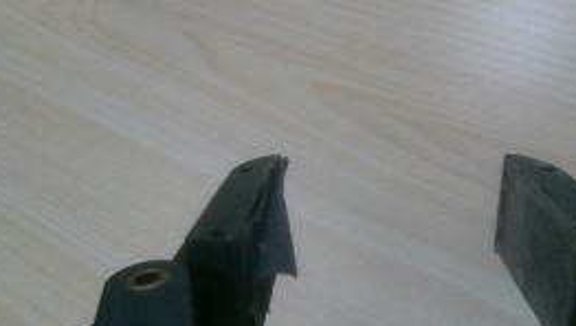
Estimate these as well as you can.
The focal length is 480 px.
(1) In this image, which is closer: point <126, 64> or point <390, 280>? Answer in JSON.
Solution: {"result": "point <390, 280>"}
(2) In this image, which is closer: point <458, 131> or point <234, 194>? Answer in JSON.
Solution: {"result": "point <234, 194>"}
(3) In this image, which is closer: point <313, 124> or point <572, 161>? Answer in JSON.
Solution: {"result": "point <572, 161>"}
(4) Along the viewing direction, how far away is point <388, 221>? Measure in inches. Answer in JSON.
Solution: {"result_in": 7.1}
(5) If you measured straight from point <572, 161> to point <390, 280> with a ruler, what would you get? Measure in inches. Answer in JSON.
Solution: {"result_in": 3.6}
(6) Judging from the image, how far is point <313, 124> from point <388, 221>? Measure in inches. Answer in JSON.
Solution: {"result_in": 2.3}
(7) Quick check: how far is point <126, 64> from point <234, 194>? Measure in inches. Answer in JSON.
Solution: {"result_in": 7.9}
